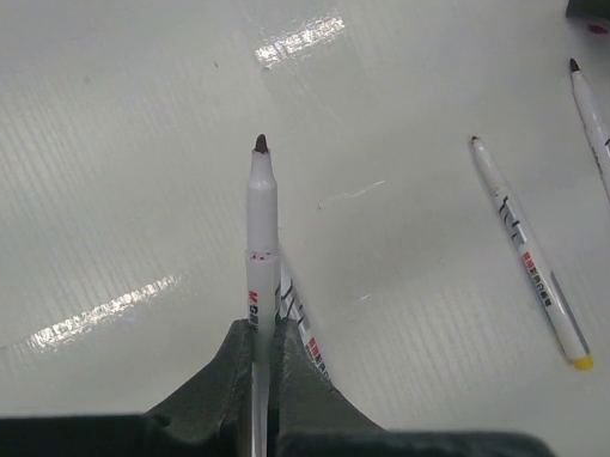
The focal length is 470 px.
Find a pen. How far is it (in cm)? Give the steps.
Location: (541, 274)
Endpoints: (475, 137), (586, 369)
Size in the image = sqrt((586 - 475)**2 + (369 - 137)**2) = 257 px
Physical size ~ 13.0 cm
Depth = focal length * physical size / size in the image = 470 * 13.0 / 257 = 23.8 cm
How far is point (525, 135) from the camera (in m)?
0.233
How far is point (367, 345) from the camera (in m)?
0.229
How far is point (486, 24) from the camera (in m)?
0.231
